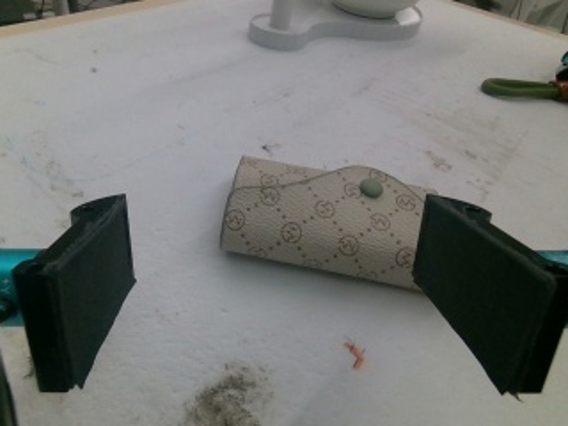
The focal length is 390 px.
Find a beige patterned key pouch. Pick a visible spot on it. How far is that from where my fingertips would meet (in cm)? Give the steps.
Where the fingertips would meet: at (272, 238), depth ≈ 11.4 cm
Beige patterned key pouch: at (325, 224), depth ≈ 16.5 cm
Ahead = object depth - fingertip depth = 16.5 - 11.4 = 5.1 cm
Right of the fingertips ≈ 2.7 cm
Down from the fingertips ≈ -0.3 cm
Straight-line distance = √(ahead² + right² + down²) = √(5.1² + 2.7² + (-0.3)²) = 5.8 cm
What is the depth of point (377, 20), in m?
0.42
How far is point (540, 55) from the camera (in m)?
0.44
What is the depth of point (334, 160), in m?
0.25
